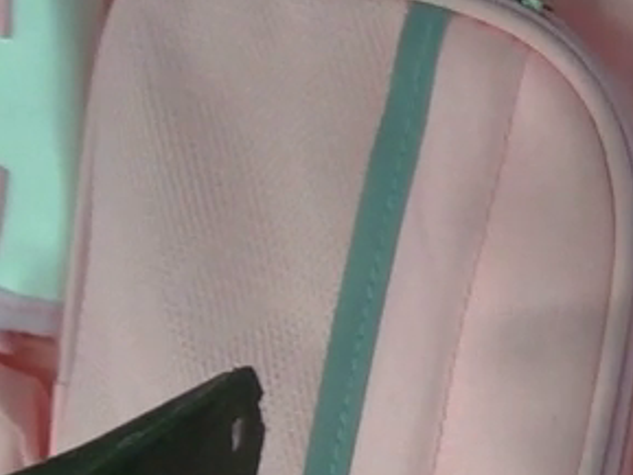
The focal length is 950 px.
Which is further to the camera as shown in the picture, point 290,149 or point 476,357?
point 290,149

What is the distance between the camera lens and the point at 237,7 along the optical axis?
8.88 inches

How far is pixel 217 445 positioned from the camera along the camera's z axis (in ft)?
0.449

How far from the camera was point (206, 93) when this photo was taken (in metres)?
0.235

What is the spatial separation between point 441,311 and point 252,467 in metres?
0.067

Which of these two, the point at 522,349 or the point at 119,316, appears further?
the point at 119,316

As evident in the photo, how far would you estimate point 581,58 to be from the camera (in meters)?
0.186

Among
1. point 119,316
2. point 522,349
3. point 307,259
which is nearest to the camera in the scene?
point 522,349

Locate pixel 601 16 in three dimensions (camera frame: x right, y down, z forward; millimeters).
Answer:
(59, -46, 192)

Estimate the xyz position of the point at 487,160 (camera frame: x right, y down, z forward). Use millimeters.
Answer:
(35, -16, 195)

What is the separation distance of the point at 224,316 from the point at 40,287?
2.66 inches

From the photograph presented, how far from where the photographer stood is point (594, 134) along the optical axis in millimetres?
182

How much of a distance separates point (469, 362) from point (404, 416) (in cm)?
2.0

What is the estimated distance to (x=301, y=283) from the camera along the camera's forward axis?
22.5 cm

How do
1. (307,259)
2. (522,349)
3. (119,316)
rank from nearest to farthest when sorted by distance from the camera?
(522,349) → (307,259) → (119,316)

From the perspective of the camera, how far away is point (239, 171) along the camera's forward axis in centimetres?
23.3

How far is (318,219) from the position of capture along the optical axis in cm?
22.2

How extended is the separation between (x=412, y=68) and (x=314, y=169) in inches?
1.33

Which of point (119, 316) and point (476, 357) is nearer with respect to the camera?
point (476, 357)

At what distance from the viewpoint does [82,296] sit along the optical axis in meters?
0.270

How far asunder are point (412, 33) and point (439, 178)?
3.1 centimetres

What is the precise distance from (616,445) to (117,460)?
4.42 inches

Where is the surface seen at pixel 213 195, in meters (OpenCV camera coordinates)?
(-0.023, -0.010, 0.237)
